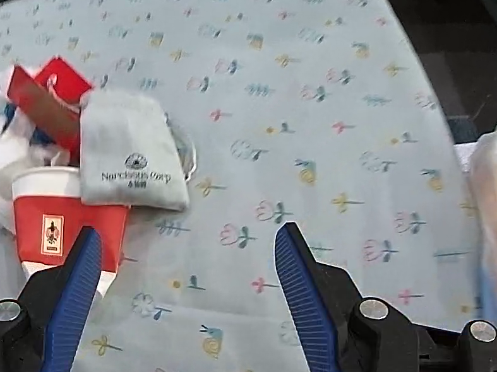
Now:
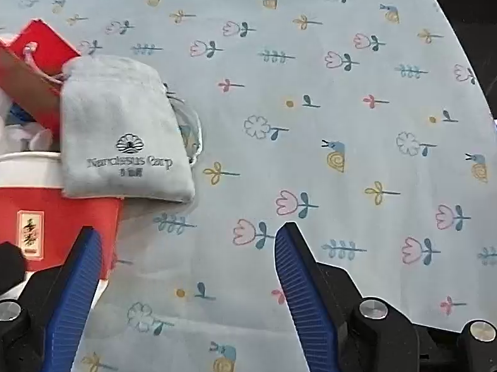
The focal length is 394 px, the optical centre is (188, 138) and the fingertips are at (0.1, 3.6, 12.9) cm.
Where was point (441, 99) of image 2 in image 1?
[403, 124]
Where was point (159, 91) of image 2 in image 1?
[161, 119]
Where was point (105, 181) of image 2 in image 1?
[116, 191]
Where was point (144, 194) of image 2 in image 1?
[147, 202]
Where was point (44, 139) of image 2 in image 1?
[64, 157]
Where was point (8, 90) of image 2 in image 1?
[32, 116]
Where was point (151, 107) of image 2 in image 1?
[154, 132]
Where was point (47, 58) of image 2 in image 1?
[66, 89]
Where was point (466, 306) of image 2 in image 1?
[422, 298]
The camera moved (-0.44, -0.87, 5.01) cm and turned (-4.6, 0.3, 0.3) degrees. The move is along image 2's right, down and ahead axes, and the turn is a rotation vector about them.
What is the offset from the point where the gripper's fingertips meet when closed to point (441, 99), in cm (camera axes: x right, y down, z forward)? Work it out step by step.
Same point in image 1: (403, 124)
Lens distortion: too large to triangulate
Depth ≈ 22.6 cm
Right of the camera ≈ 17.2 cm
Down from the camera ≈ -2.6 cm
Offset = (right, down, depth) − fingertips = (17.2, -2.6, 22.6) − (0.1, 3.6, 12.9) = (17.1, -6.2, 9.7) cm
Would the fingertips close on that exact spot? no
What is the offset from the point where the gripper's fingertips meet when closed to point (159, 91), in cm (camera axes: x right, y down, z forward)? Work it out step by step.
Same point in image 1: (161, 119)
Lens distortion: small
With the camera's turn undone = (161, 119) rotated by (4.6, -0.3, -0.3) degrees = (159, 87)
Disparity in y = 87 − 91 = -4 px, too small to triangulate
Depth ≈ 25.4 cm
Right of the camera = (x − centre x) × depth / focal length = (159 − 188) × 25.4 / 394 = -1.9 cm
Down from the camera = (y − centre y) × depth / focal length = (91 − 138) × 25.4 / 394 = -3.0 cm
Offset = (right, down, depth) − fingertips = (-1.9, -3.0, 25.4) − (0.1, 3.6, 12.9) = (-2.0, -6.6, 12.5) cm
Would the fingertips close on that exact spot? no
